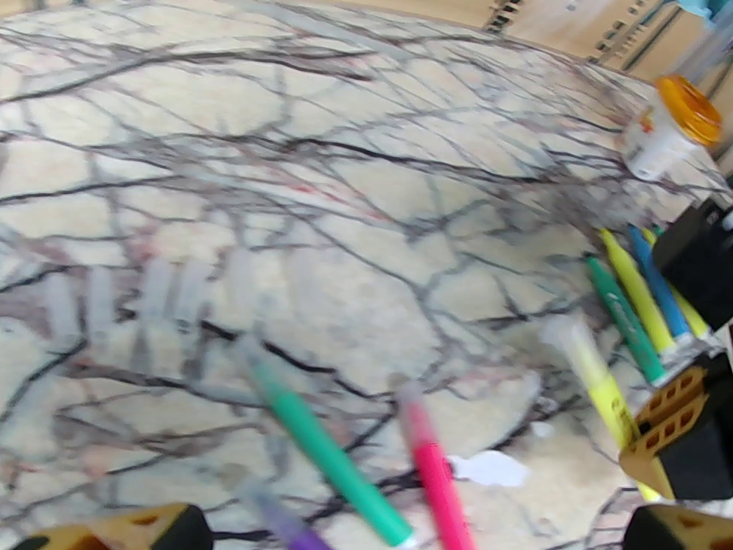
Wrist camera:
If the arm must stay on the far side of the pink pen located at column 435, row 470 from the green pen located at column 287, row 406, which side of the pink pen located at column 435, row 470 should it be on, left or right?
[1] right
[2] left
[1] right
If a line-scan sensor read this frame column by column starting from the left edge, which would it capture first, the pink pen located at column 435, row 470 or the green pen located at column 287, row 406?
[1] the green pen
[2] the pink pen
[1] the green pen
